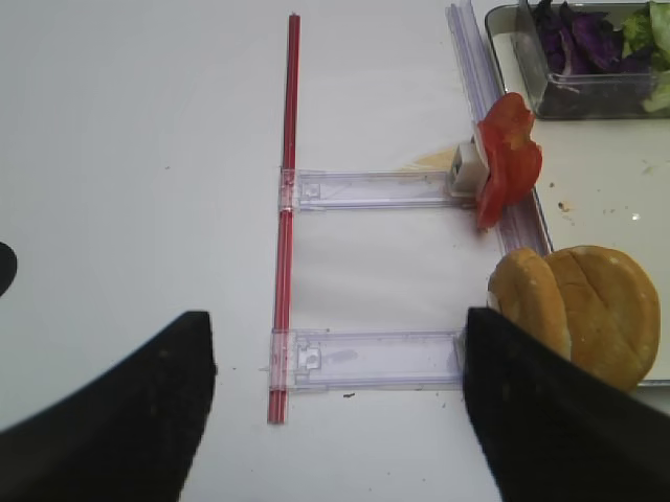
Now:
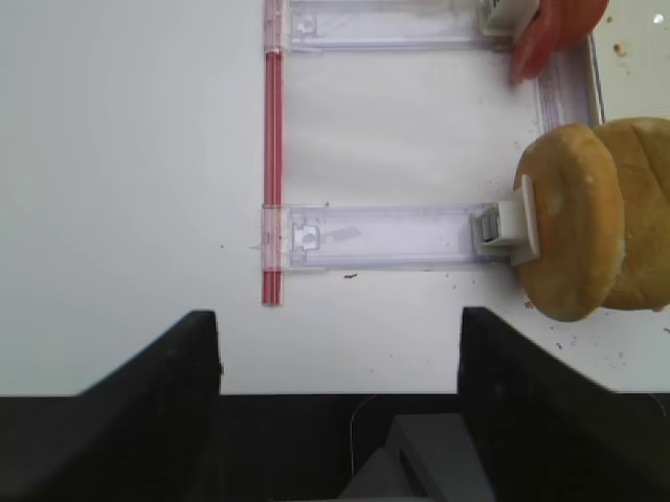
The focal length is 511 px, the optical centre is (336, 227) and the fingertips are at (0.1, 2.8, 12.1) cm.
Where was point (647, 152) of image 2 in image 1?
[584, 270]
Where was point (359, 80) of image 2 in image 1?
[355, 230]
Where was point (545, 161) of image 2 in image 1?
[504, 280]
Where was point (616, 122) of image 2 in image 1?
[558, 251]
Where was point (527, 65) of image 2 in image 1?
[485, 215]
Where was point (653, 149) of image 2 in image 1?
[588, 268]
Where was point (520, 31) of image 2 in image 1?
[480, 192]
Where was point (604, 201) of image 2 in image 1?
[546, 297]
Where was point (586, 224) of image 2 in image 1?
[536, 318]
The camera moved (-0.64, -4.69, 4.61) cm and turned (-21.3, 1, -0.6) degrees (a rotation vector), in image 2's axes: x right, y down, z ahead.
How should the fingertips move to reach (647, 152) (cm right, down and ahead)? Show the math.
Match in image 1: (584, 270)
Lens distortion: small
With the camera's turn undone = (584, 270) rotated by (21.3, -1, 0.6) degrees = (583, 79)
Disparity in y = 79 - 152 = -73 px
Pixels from centre = 79 - 227 = -148 px
Depth = (focal length · move down - pixels from centre · move ahead) / disparity = (511 · (-4.69) - (-148) · 4.61) / (-73) = (-2396.59 - (-682.28)) / (-73) = -1714.31 / (-73) = 23.5 cm
Right of the camera ≈ 14.1 cm
Down from the camera ≈ -3.4 cm
Offset = (right, down, depth) - fingertips = (14.1, -3.4, 23.5) - (0.1, 2.8, 12.1) = (14.0, -6.2, 11.4) cm
Is that point where the fingertips would close? no
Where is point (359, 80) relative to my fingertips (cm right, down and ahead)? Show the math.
Match in image 1: (355, 230)
Lens distortion: small
With the camera's turn undone = (355, 230) rotated by (21.3, -1, 0.6) degrees = (348, 31)
Disparity in y = 31 - 80 = -49 px
Pixels from centre = 31 - 227 = -196 px
Depth = (focal length · move down - pixels from centre · move ahead) / disparity = (511 · (-4.69) - (-196) · 4.61) / (-49) = (-2396.59 - (-903.56)) / (-49) = -1493.03 / (-49) = 30.5 cm
Right of the camera = (x - centre x) · depth / focal length = (359 - 336) · 30.5 / 511 = 1.4 cm
Down from the camera = (y - centre y) · depth / focal length = (80 - 227) · 30.5 / 511 = -8.8 cm
Offset = (right, down, depth) - fingertips = (1.4, -8.8, 30.5) - (0.1, 2.8, 12.1) = (1.3, -11.6, 18.4) cm
Is that point where the fingertips would close? no
